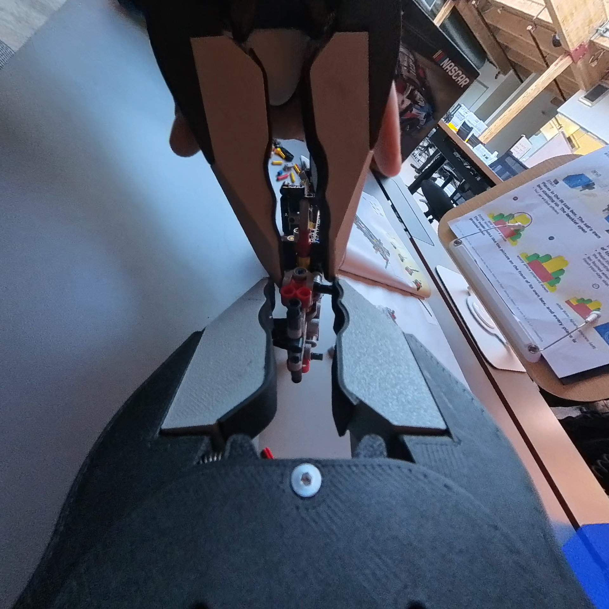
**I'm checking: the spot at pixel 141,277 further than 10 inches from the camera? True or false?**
false

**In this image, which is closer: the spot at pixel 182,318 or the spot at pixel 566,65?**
the spot at pixel 182,318

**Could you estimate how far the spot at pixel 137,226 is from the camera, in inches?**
roughly 8.1 inches

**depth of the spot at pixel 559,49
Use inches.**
roughly 191.1 inches

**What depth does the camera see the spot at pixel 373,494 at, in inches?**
roughly 1.9 inches

